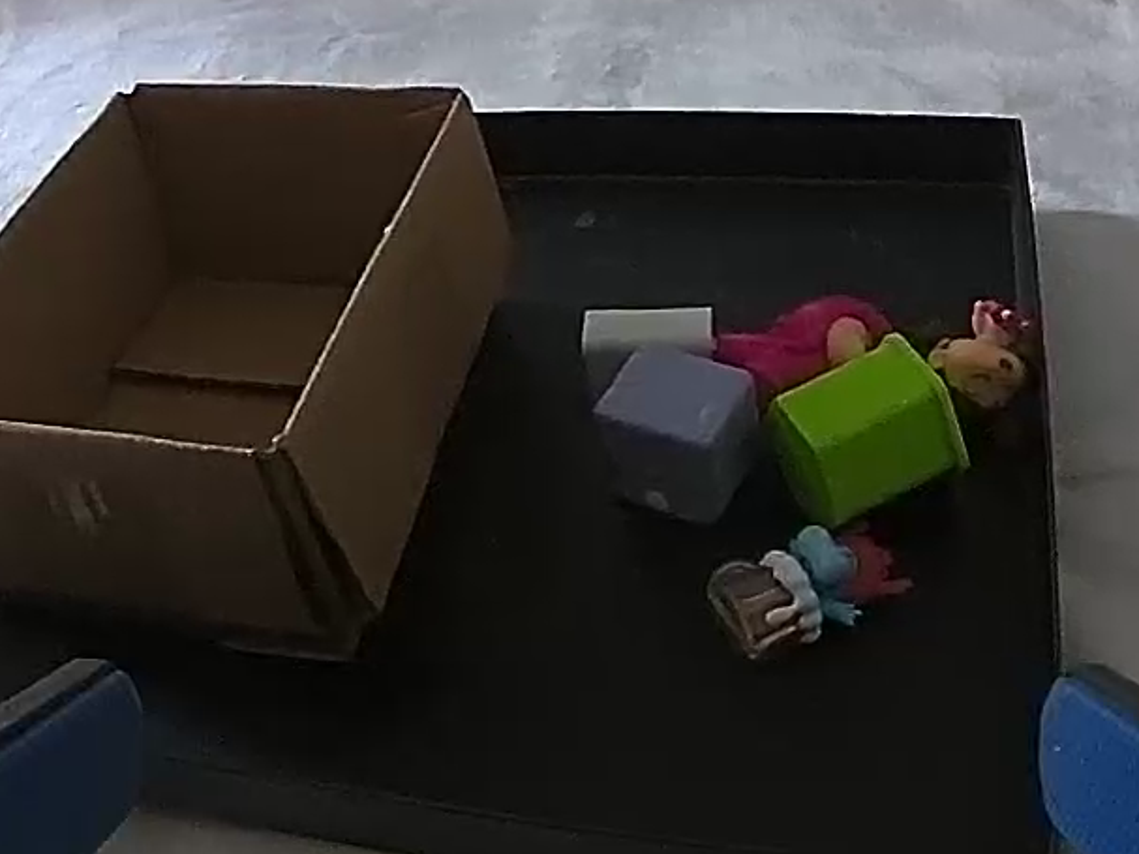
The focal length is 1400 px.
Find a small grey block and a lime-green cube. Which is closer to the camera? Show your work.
Small grey block: pixel (650, 331), depth ≈ 47.8 cm
Lime-green cube: pixel (867, 432), depth ≈ 41.8 cm
Comparison: 41.8 < 47.8
Closer to the camera: lime-green cube
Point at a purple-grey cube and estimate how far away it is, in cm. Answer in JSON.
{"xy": [674, 428], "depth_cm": 43.2}
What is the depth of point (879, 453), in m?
0.42
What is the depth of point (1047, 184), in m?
0.59
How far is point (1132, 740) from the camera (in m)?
0.11
